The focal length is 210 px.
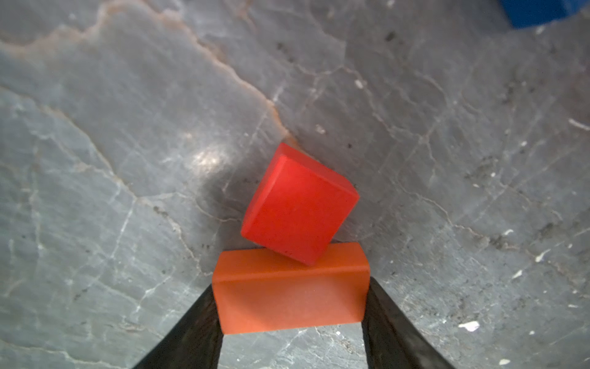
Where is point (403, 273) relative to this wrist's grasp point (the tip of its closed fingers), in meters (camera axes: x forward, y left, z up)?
(0.007, -0.054, 0.006)

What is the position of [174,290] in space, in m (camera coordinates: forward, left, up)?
(0.095, 0.055, -0.049)

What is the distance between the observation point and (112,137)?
0.229ft

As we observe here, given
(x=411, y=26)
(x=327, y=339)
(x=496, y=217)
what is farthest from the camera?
(x=327, y=339)

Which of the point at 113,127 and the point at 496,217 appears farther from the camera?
the point at 496,217

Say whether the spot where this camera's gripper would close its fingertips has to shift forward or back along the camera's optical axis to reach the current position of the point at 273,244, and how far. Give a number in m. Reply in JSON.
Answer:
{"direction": "back", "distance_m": 0.022}

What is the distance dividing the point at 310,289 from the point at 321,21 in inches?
3.42

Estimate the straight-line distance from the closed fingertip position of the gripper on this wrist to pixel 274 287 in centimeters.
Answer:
1.9

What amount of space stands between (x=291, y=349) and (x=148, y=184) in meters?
0.109

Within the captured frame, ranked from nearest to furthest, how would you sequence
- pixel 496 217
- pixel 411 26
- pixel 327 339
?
pixel 411 26 → pixel 496 217 → pixel 327 339

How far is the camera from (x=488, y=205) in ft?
0.298

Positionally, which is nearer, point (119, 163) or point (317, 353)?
point (119, 163)

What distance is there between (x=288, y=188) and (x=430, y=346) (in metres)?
0.062

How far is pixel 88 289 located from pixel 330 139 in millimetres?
120

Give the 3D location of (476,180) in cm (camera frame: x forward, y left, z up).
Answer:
(8.6, -7.5, -0.2)

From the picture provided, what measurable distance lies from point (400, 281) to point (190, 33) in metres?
0.129

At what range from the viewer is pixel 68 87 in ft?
0.209

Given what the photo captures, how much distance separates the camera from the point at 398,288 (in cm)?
10.5

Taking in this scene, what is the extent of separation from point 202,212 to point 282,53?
0.061 metres

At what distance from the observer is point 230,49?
6.3cm

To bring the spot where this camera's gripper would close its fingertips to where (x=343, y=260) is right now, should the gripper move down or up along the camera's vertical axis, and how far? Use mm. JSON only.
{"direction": "up", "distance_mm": 19}

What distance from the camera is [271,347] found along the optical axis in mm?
114

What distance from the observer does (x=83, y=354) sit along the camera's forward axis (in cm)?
10.5

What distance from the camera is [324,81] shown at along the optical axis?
6.8cm

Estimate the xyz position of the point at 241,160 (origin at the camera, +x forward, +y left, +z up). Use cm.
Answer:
(7.6, 1.9, 0.5)

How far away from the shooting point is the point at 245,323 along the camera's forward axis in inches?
3.33

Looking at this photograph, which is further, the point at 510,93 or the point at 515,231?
the point at 515,231
